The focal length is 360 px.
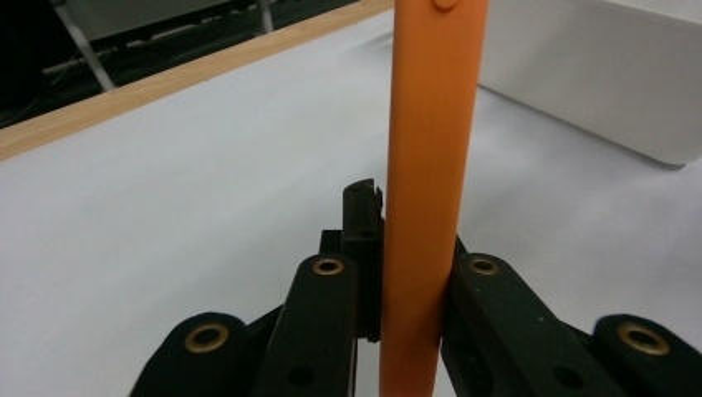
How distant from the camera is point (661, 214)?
9.13 inches

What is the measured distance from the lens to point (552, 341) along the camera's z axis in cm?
5.4

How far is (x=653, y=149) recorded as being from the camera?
0.840 feet

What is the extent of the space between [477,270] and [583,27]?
0.252 metres

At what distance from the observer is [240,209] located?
0.248 metres

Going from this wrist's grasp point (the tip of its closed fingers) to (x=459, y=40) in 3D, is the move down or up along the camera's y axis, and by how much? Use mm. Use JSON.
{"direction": "up", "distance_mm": 33}

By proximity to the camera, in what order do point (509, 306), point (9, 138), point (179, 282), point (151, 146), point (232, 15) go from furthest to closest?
point (232, 15), point (9, 138), point (151, 146), point (179, 282), point (509, 306)

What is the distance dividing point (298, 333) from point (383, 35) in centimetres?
42.6

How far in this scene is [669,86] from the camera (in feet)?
0.744

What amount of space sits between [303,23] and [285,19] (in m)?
1.766

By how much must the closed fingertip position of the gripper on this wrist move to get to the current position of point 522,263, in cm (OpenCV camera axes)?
(9.1, 3.1, 9.8)

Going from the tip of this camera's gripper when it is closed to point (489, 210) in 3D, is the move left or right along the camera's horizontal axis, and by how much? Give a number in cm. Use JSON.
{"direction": "right", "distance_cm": 8.2}

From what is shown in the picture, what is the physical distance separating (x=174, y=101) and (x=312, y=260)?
12.86 inches

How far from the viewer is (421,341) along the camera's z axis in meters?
0.080

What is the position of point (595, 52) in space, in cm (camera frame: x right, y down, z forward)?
(16.9, -10.2, 24.6)

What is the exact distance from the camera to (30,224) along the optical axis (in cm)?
24.6

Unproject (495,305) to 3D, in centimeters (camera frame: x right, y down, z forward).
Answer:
(2.5, 1.9, 6.3)

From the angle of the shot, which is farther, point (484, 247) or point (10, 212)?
point (10, 212)

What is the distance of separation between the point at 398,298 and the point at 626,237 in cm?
21.6

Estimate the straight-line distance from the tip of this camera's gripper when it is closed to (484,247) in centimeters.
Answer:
13.0

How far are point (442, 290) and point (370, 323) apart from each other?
0.022 m

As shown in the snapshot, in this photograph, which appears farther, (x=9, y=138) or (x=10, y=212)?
(x=9, y=138)

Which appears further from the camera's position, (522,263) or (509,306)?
(522,263)

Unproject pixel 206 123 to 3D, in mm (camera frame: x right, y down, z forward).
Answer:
(-128, -67, 317)

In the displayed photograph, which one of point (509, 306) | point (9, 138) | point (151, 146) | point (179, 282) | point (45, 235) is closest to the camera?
point (509, 306)

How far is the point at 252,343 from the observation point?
6.6 cm

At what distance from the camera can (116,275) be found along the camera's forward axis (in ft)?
0.708
